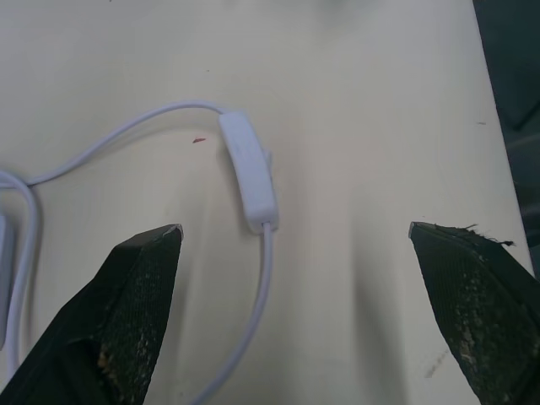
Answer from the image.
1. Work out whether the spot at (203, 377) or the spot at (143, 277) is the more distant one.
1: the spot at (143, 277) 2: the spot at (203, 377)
2
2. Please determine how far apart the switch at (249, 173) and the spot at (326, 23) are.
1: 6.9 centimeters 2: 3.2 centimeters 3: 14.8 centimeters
3
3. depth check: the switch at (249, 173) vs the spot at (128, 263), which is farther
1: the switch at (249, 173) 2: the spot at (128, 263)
1
